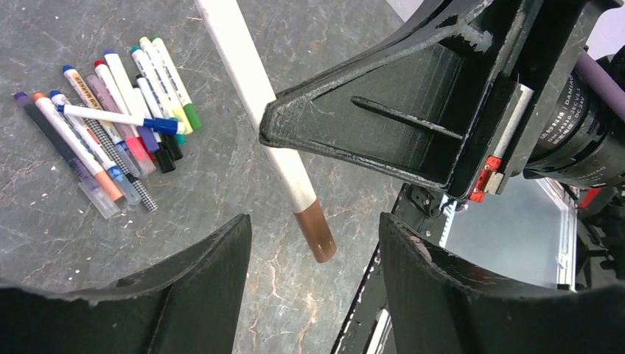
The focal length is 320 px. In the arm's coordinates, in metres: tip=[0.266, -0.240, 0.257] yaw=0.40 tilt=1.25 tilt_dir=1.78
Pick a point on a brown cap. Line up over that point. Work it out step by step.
Brown cap: pixel (311, 217)
Where the gripper would land: (313, 217)
Gap right in the picture ~ -0.007 m
Gap up in the picture ~ -0.003 m
Picture right, in the arm's axes = (cos(yaw), sin(yaw)) = (cos(0.40), sin(0.40)) = (0.921, 0.389)
Picture up, in the arm's axes = (-sin(yaw), cos(yaw)) = (-0.389, 0.921)
Move = gap right * picture right + gap up * picture up = -0.007 * (0.921, 0.389) + (-0.003) * (-0.389, 0.921) = (-0.005, -0.005) m
Goal = tip + move = (0.266, -0.240) + (-0.005, -0.005) = (0.261, -0.245) m
Distance to move = sqrt((-0.005)**2 + (-0.005)**2) = 0.007 m
Lined up before the move (within 0.02 m)? 0.007 < 0.02, so yes
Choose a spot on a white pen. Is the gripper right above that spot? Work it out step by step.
White pen: pixel (44, 103)
Where the gripper would land: (313, 217)
Gap right in the picture ~ -0.165 m
Gap up in the picture ~ 0.135 m
Picture right, in the arm's axes = (cos(yaw), sin(yaw)) = (cos(0.40), sin(0.40)) = (0.921, 0.389)
Picture up, in the arm's axes = (-sin(yaw), cos(yaw)) = (-0.389, 0.921)
Move = gap right * picture right + gap up * picture up = -0.165 * (0.921, 0.389) + 0.135 * (-0.389, 0.921) = (-0.204, 0.060) m
Goal = tip + move = (0.266, -0.240) + (-0.204, 0.060) = (0.062, -0.180) m
Distance to move = sqrt((-0.204)**2 + 0.060**2) = 0.213 m
Lined up (within 0.02 m)? 0.213 >= 0.02, so no
